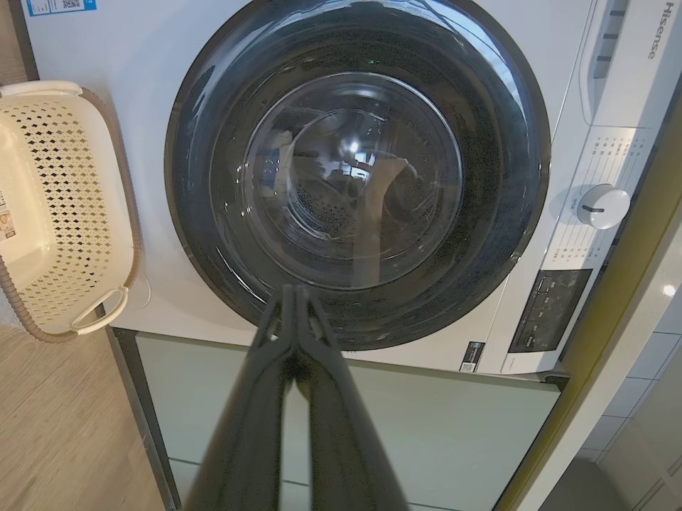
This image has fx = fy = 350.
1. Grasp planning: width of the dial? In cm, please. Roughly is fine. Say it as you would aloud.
Six centimetres.
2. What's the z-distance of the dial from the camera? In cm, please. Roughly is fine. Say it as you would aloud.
Forty centimetres.
